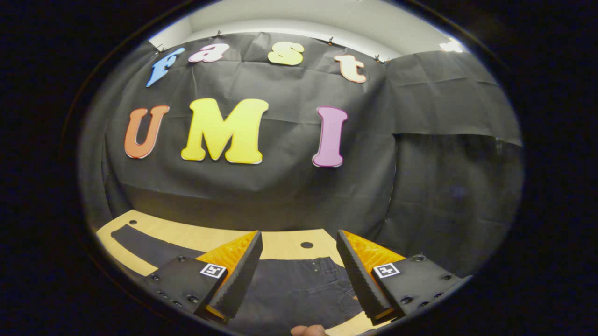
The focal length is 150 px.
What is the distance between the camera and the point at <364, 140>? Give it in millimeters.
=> 872 mm
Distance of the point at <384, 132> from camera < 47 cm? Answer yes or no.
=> no
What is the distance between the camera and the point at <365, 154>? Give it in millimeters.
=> 885 mm
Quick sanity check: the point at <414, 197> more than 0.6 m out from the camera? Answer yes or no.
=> yes
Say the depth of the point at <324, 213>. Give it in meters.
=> 0.835 m
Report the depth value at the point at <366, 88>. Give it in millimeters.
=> 843 mm
